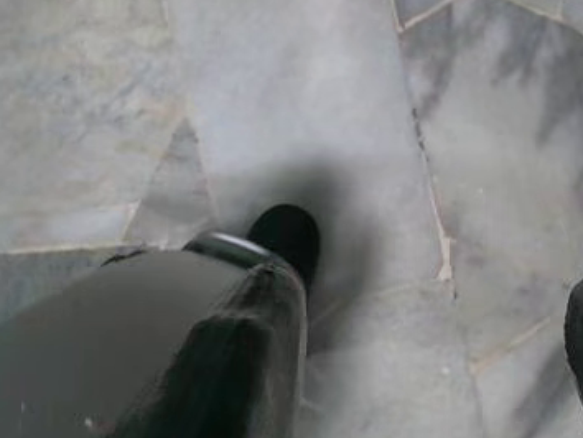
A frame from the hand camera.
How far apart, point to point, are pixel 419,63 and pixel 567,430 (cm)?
38.4 centimetres
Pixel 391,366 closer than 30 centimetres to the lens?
no
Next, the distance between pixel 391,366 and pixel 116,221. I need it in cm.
29.0 centimetres
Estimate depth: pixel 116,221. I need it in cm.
65.1 centimetres
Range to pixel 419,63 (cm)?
63.4 centimetres
